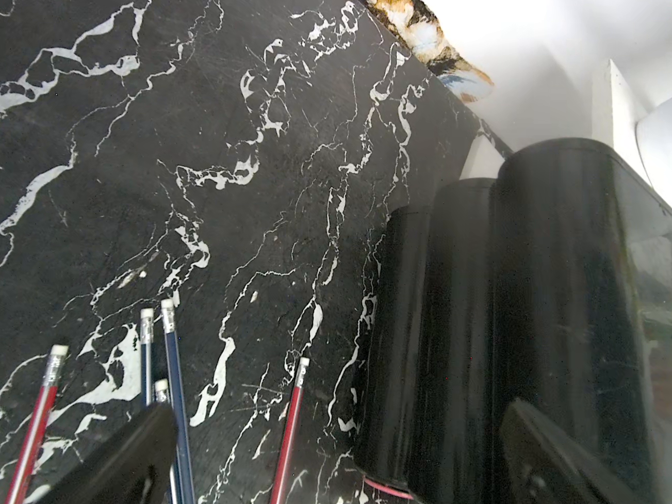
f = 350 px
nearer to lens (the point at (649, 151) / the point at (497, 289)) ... the point at (497, 289)
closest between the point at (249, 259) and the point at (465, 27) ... the point at (249, 259)
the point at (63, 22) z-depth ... 22.5 cm
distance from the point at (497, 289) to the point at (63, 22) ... 32.3 cm
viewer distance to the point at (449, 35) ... 42.6 cm
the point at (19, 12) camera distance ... 21.4 cm
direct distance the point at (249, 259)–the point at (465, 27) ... 38.2 cm
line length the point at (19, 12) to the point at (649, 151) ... 48.6 cm
